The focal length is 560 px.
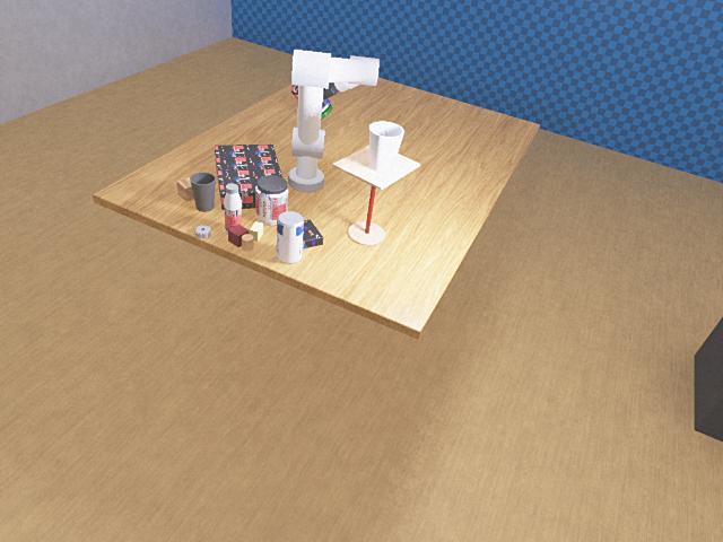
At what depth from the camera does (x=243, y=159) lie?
1.709 m

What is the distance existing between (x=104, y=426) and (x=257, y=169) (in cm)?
112.1

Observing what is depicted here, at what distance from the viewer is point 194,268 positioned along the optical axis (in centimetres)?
274.2

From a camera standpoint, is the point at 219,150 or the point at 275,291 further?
the point at 275,291

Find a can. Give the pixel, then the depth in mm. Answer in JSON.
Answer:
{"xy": [289, 236], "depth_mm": 1381}

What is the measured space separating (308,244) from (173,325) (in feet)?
3.952

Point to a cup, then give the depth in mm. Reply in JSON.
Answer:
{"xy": [203, 190], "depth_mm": 1517}

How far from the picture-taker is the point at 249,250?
1457 millimetres

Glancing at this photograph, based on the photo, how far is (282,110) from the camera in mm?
2143

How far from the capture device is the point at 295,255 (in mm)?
1427

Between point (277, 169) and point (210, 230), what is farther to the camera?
point (277, 169)

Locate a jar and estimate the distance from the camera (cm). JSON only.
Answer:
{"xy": [270, 199], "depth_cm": 149.7}

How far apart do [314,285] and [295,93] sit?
2.818ft

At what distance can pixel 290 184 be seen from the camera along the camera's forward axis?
1714 mm

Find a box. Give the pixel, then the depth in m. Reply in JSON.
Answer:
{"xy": [244, 168], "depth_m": 1.669}

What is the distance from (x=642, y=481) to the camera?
2107 mm

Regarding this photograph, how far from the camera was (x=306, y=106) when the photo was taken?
149.1 cm

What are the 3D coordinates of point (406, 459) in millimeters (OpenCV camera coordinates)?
(165, 695, 2065)

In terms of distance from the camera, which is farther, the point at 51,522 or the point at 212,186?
the point at 51,522

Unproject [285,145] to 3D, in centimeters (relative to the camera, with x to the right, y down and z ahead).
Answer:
(-26.3, -43.5, 192.9)

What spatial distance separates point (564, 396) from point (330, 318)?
1.075m
